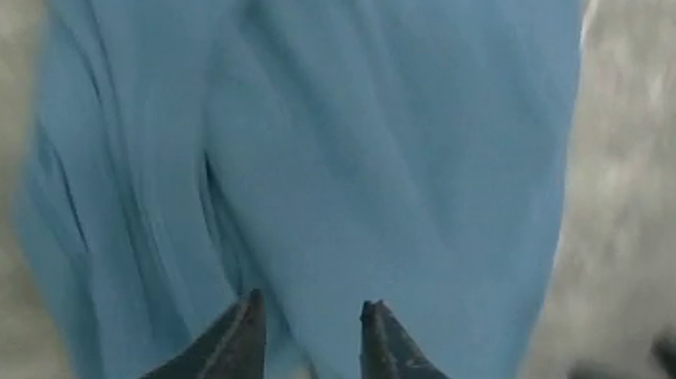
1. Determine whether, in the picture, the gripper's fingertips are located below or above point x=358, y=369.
Above.
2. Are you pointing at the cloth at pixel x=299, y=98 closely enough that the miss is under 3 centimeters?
No.
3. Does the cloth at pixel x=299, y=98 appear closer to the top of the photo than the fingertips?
Yes.
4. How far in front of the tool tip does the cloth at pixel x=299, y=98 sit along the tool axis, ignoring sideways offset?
14.4 centimeters.
